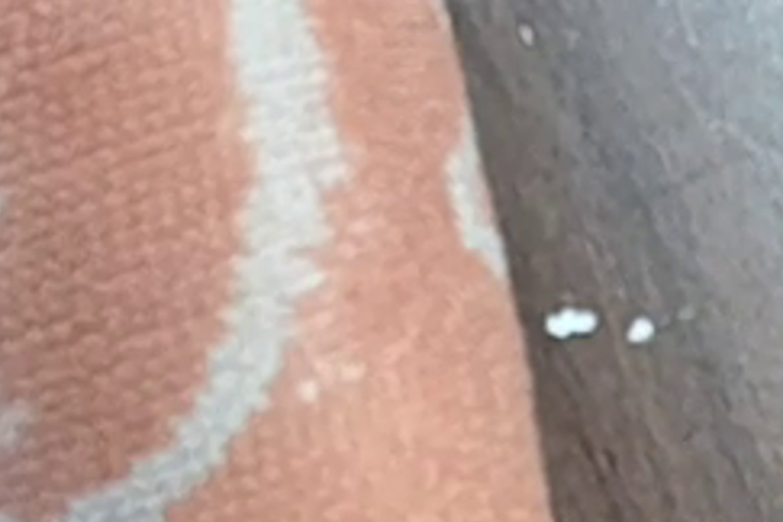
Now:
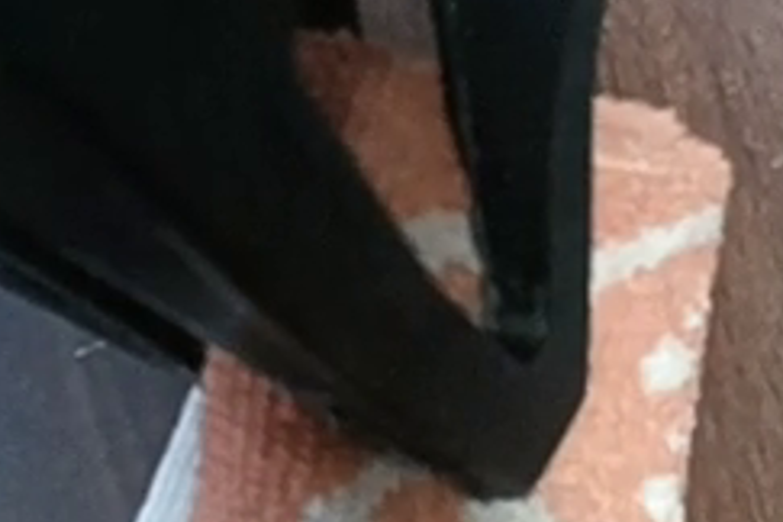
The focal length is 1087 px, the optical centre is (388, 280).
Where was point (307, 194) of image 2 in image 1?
moved
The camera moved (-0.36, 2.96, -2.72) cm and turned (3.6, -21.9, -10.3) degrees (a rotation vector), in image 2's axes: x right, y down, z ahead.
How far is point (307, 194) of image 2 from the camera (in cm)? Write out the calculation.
Match in image 1: it moved, so can't triangulate
Depth ≈ 5.7 cm
